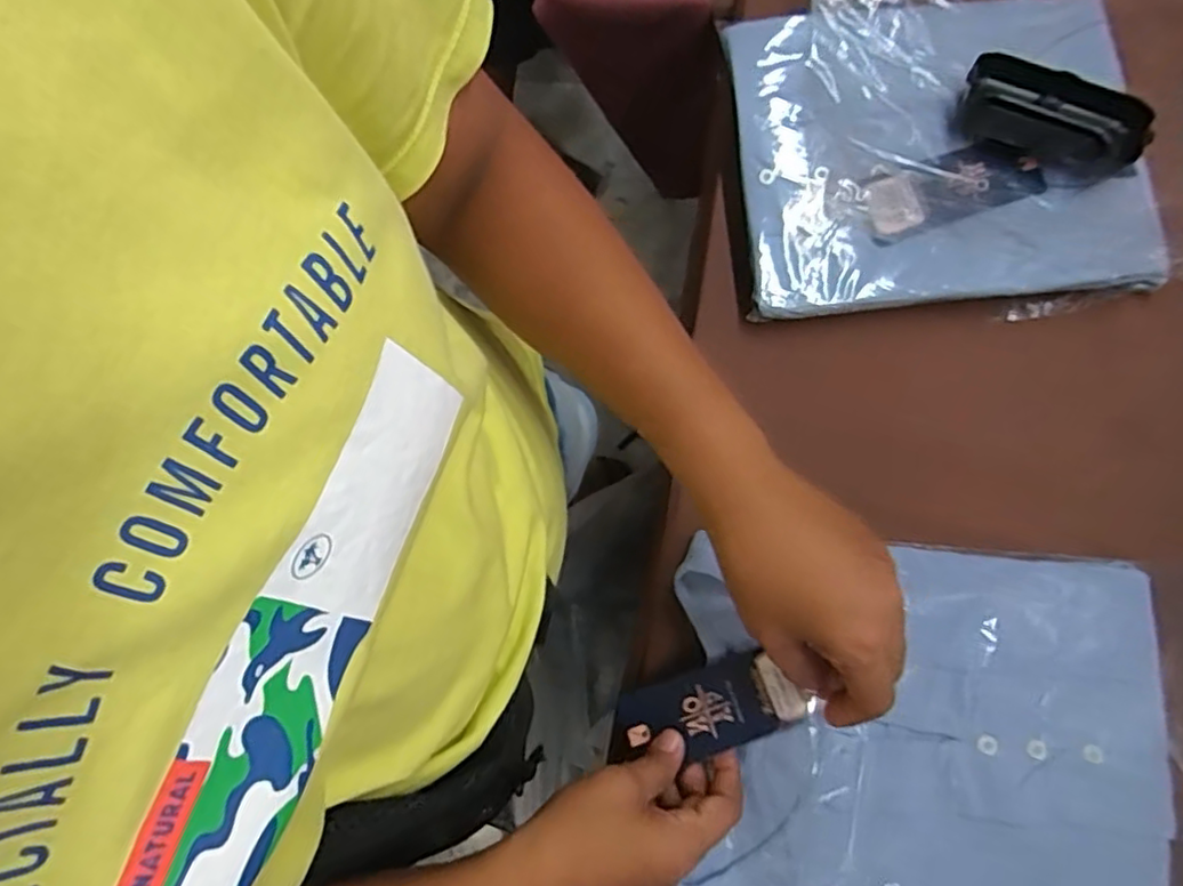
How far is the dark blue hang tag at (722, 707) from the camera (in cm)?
40.1
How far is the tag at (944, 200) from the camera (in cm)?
46.1
